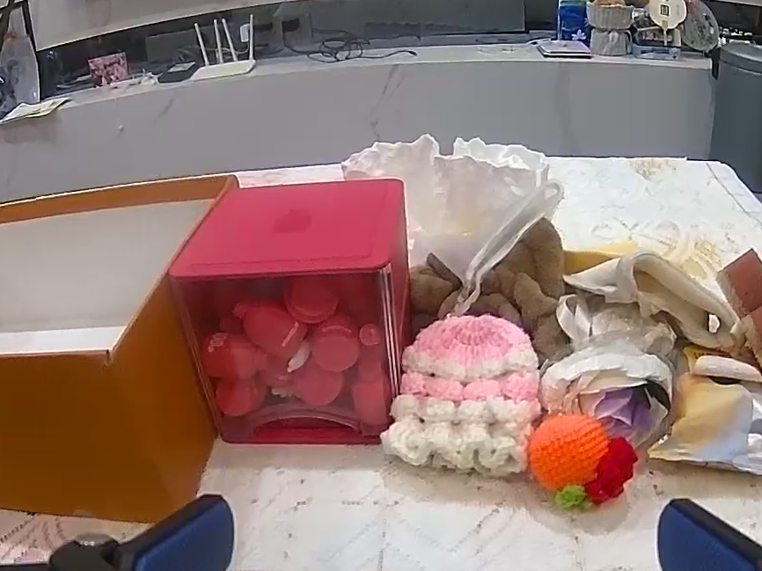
Moving the orange crochet ball at <563, 450> the greatest distance sideways to touch a side border, which border, right or left, would it touch?
Left.
Which of the orange crochet ball at <563, 450> or the brown plush at <519, 290> has the larger y coordinate if y increases upward in the image?
The brown plush.
Taking min over x of the image's centre point and the orange crochet ball at <563, 450>, which would be picked, the centre or the object?
The centre.
